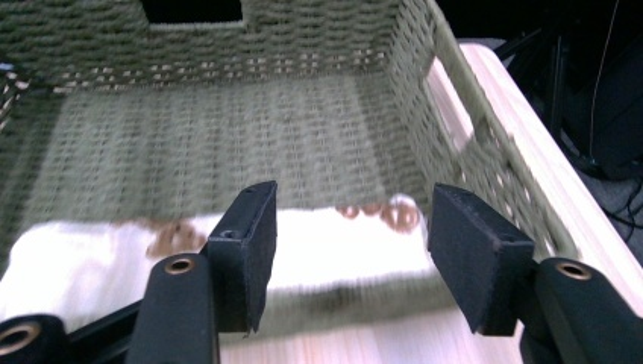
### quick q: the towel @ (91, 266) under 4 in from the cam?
no

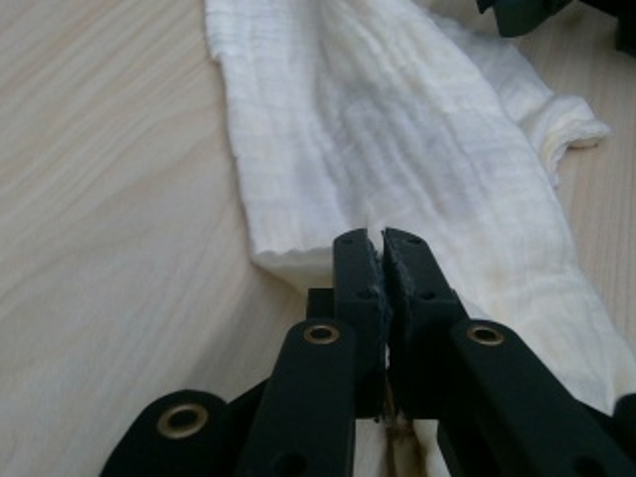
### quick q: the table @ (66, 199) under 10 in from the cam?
yes

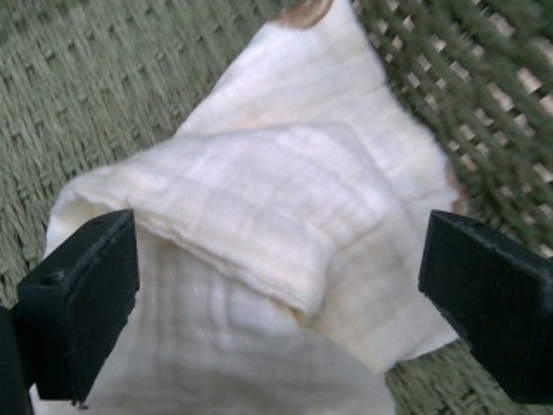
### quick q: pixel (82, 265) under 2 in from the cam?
no

